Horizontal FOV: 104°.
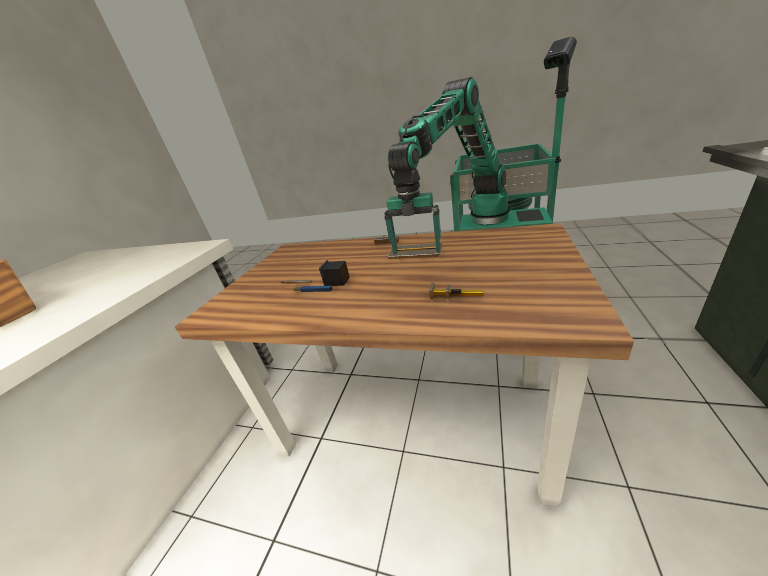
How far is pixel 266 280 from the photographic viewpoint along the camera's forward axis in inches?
48.38

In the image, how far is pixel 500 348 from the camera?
72.0 cm

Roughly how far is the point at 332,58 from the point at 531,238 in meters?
4.319

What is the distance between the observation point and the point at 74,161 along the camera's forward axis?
2123 mm

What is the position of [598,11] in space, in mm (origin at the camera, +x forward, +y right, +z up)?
(3208, 2279, 2938)

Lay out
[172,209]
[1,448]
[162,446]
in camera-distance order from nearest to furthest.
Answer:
[1,448] < [162,446] < [172,209]

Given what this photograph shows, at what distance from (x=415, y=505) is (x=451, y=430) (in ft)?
1.161

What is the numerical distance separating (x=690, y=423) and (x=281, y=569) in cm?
169.1

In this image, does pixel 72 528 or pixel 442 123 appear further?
pixel 72 528

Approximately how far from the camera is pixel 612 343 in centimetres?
63.7

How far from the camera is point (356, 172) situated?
478.9cm

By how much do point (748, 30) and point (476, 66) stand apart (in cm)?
259.8

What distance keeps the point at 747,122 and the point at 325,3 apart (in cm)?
508.5

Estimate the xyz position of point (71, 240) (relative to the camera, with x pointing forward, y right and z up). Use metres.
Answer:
(2.100, -2.173, 0.330)

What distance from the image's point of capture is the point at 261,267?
136.5cm

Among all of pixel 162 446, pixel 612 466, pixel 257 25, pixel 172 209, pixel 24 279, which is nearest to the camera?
pixel 612 466

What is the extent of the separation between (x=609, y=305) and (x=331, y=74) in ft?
15.515

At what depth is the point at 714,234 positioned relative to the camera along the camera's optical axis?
8.035 ft

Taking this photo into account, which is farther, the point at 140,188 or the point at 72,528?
the point at 140,188

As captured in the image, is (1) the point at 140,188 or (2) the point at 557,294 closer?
(2) the point at 557,294

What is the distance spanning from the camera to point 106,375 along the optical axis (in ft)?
3.600

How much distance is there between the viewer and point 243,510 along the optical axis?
126.6cm

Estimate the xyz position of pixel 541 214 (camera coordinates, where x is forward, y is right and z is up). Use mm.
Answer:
(1418, 739, 345)
